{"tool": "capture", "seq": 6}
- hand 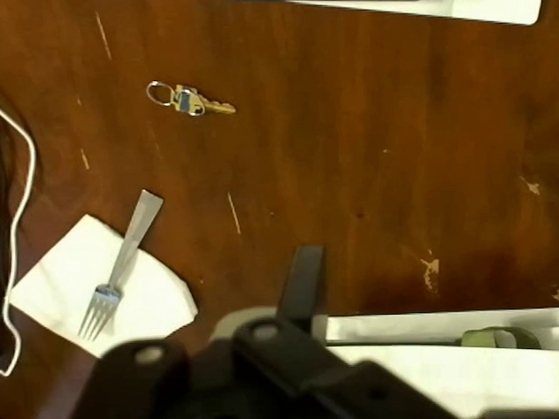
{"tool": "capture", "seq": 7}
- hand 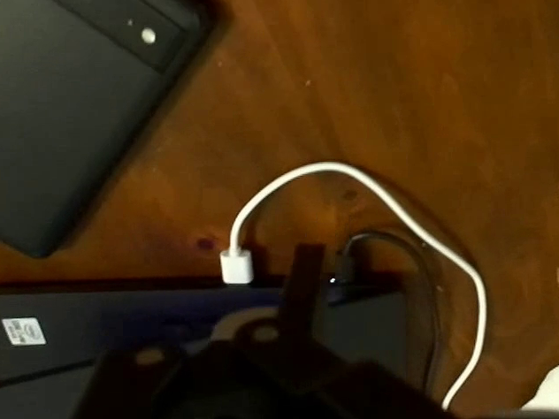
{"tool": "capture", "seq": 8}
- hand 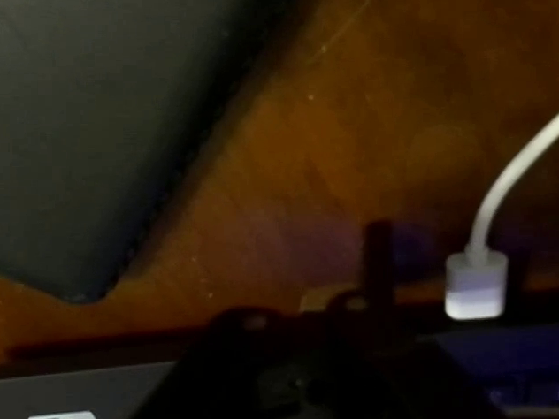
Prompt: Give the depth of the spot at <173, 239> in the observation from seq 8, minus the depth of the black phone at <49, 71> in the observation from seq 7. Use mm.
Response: -121 mm

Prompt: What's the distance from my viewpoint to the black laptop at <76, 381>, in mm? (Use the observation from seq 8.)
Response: 180 mm

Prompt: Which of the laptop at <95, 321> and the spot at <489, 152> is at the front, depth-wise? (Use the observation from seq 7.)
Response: the spot at <489, 152>

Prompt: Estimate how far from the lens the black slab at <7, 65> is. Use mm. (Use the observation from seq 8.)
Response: 129 mm

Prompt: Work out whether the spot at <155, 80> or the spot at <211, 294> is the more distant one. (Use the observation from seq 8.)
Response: the spot at <211, 294>

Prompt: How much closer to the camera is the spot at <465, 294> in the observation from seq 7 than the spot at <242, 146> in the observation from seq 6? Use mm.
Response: 204 mm

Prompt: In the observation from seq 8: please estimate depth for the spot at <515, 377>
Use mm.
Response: 162 mm

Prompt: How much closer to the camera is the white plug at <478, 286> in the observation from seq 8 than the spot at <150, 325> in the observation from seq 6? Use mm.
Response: 548 mm

